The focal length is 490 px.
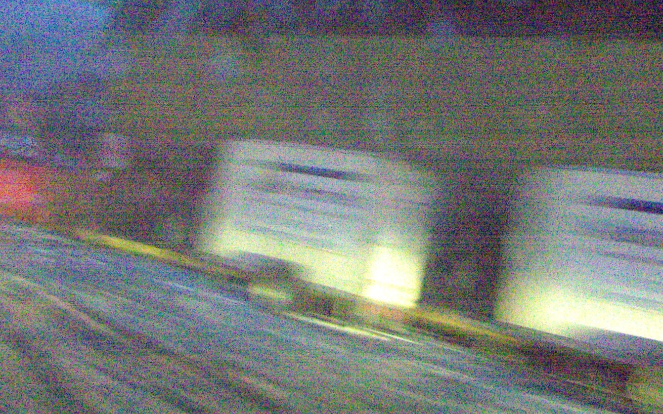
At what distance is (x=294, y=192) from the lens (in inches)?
275

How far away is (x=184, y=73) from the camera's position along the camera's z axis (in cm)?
1107

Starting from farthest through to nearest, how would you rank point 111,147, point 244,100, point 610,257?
point 111,147 > point 244,100 > point 610,257

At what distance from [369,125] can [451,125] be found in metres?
1.49

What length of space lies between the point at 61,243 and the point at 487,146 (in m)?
9.62

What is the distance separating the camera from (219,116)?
34.3ft

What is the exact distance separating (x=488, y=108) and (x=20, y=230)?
11447 millimetres

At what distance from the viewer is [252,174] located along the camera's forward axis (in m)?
7.44

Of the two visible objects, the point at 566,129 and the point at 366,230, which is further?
the point at 566,129

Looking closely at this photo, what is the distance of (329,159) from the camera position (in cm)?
676

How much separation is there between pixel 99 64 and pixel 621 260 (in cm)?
1204

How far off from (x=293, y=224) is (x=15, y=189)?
11.2m

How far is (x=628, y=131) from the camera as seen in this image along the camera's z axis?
6.68 meters

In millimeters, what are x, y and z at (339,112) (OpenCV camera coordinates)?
(164, -1674, 8985)

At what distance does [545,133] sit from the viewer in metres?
7.24

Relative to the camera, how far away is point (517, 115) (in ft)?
24.2

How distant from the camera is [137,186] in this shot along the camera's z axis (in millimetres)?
11691

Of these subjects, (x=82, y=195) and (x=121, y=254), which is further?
(x=82, y=195)

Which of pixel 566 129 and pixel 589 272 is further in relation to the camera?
pixel 566 129

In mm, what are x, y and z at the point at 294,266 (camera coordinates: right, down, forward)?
(-503, 791, 6783)

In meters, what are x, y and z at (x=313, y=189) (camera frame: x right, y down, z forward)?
(-0.25, -0.23, 6.86)

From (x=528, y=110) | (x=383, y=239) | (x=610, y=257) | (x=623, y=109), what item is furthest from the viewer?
(x=528, y=110)

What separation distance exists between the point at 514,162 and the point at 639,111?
5.84ft
